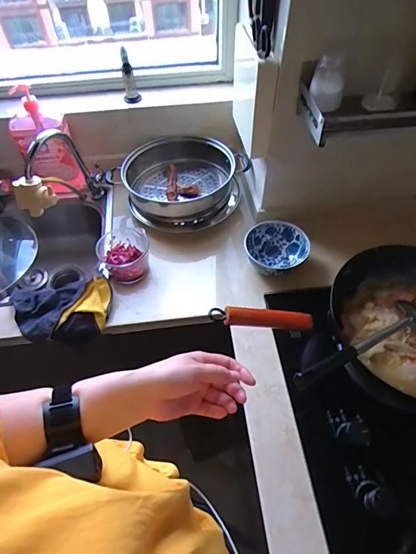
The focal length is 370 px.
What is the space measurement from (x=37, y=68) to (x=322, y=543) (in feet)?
4.344

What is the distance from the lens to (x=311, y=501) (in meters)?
0.592

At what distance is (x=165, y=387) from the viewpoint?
1.366ft

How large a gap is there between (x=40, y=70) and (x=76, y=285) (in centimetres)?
67.0

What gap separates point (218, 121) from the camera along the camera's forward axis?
1.041 meters

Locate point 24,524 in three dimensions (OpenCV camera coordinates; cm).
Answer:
(-11.3, 15.2, 22.7)

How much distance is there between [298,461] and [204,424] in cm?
70.3

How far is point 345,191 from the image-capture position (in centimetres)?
94.4

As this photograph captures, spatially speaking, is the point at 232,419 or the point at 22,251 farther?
the point at 232,419

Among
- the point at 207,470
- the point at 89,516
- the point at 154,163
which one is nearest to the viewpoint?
the point at 89,516

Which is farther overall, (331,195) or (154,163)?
(154,163)

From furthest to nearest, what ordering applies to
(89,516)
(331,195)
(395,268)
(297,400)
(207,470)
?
1. (207,470)
2. (331,195)
3. (297,400)
4. (395,268)
5. (89,516)

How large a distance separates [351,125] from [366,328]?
35.7 cm

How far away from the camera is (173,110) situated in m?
1.030

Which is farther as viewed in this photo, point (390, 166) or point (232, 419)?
point (232, 419)

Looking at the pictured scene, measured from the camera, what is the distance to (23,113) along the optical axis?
96.6 centimetres

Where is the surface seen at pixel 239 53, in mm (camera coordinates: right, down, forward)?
(73, -520, 862)

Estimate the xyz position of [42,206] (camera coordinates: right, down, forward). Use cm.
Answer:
(-36.5, -15.5, 81.7)

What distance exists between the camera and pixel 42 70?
104.1cm

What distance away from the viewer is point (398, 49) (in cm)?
58.7

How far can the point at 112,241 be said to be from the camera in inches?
34.08

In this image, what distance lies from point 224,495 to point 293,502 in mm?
614

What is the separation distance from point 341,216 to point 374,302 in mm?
356
